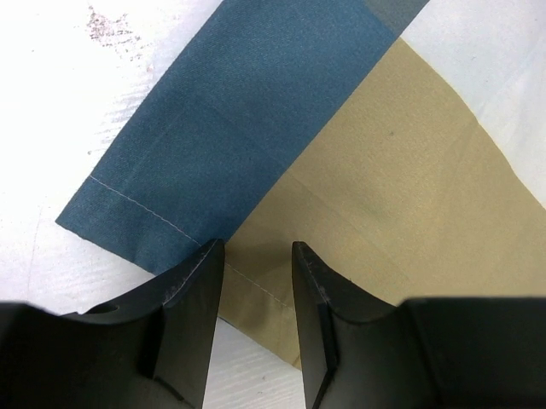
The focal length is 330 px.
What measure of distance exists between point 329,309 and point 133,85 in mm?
110

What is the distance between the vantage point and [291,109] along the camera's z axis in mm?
140

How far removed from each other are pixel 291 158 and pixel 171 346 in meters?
0.094

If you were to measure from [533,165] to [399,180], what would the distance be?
7.7 cm

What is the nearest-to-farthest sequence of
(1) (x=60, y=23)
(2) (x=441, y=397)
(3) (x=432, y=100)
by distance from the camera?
(2) (x=441, y=397) → (1) (x=60, y=23) → (3) (x=432, y=100)

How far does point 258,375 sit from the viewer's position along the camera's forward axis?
165mm

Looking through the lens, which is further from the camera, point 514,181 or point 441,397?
point 514,181

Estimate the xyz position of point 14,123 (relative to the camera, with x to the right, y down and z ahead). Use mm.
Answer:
(-94, -32, 121)

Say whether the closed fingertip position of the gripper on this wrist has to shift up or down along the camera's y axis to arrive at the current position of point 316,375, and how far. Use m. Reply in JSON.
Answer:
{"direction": "down", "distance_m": 0.021}

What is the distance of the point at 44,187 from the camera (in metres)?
0.128

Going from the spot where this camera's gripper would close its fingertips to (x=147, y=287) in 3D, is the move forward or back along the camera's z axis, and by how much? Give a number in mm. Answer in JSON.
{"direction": "back", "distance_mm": 58}

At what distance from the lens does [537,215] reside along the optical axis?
18.0cm

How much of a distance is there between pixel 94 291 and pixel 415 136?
0.158 m

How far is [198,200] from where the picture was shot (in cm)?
13.9

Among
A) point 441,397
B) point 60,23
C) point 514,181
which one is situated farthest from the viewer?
point 514,181

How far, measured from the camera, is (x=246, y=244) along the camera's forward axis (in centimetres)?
14.9

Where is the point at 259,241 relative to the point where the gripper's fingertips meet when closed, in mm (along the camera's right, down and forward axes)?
(1, -3, 0)

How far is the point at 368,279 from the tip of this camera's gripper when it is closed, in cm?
5.9

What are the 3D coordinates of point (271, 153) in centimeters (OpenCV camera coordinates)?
(0.1, -2.4, 14.2)

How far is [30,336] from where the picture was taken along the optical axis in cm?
3.6

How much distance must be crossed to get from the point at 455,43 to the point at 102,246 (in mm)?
178

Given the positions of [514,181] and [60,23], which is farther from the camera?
[514,181]

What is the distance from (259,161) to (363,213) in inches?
2.16

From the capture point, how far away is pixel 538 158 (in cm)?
16.9

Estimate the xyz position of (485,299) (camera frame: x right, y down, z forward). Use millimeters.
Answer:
(23, 10, 35)

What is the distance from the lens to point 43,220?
130 millimetres

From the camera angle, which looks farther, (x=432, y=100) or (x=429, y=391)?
(x=432, y=100)
